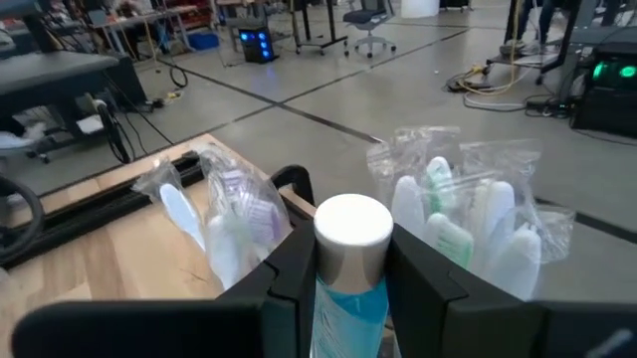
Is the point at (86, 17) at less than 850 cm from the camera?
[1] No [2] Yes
2
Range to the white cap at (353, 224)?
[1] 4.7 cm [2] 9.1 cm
2
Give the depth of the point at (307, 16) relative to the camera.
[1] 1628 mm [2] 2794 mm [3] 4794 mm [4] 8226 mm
3
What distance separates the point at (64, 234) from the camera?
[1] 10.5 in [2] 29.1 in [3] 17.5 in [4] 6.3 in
3
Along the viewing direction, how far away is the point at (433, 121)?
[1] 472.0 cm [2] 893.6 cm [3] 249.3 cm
3
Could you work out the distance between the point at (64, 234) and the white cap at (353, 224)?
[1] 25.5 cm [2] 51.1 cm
2
